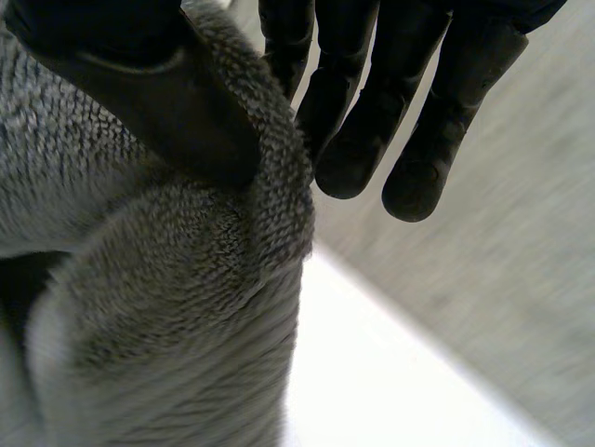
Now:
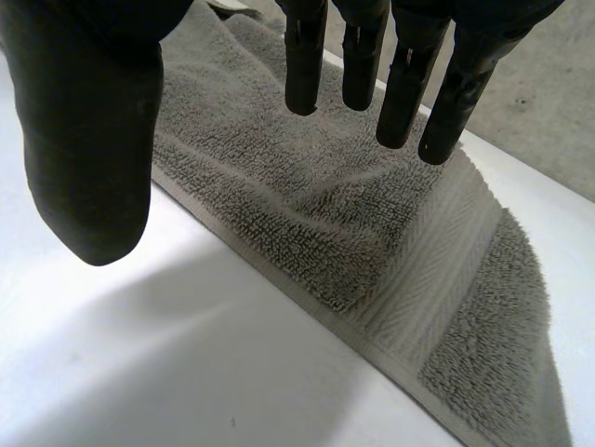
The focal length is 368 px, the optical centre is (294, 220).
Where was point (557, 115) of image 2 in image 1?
[469, 317]
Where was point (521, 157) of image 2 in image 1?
[440, 347]
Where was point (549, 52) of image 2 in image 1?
[462, 263]
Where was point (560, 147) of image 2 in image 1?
[472, 345]
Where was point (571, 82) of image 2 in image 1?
[479, 291]
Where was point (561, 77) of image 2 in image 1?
[471, 286]
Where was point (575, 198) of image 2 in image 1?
[484, 398]
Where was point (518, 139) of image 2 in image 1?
[438, 330]
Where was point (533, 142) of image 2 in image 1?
[450, 335]
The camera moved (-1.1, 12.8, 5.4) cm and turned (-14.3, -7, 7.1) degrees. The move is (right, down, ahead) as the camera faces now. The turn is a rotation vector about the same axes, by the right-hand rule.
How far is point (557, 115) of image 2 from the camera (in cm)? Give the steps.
Same point in image 1: (469, 317)
Lens distortion: small
Without the rotation = (469, 317) rotated by (14.3, 7, -7.1) degrees = (528, 201)
Parallax in y = 201 - 115 = 86 px
Pixels from centre = 201 - 220 = -19 px
Depth = (focal length × move down - pixels from centre × move ahead) / parallax = (368 × 12.8 - (-19) × 5.4) / 86 = (4710.4 - (-102.6)) / 86 = 4813 / 86 = 56.0 cm
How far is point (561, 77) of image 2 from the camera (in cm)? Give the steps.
Same point in image 1: (471, 286)
Lens distortion: small
Without the rotation = (471, 286) rotated by (14.3, 7, -7.1) degrees = (530, 168)
Parallax in y = 168 - 77 = 91 px
Pixels from centre = 168 - 220 = -52 px
Depth = (focal length × move down - pixels from centre × move ahead) / parallax = (368 × 12.8 - (-52) × 5.4) / 91 = (4710.4 - (-280.8)) / 91 = 4991.2 / 91 = 54.8 cm
